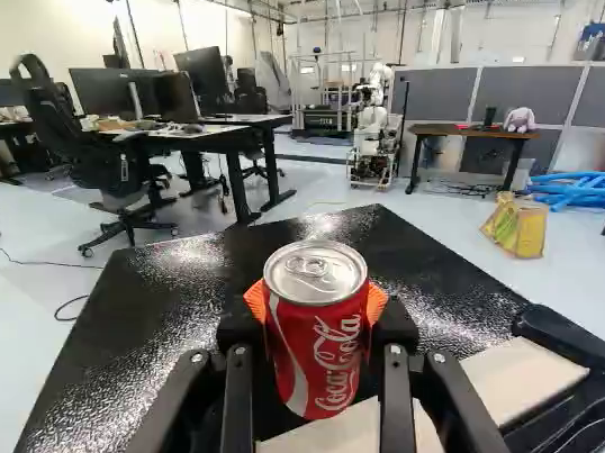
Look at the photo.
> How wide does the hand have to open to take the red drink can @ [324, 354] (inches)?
1.9 inches
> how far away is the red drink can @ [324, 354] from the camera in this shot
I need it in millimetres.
134 millimetres
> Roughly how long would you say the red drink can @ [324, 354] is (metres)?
0.110 metres
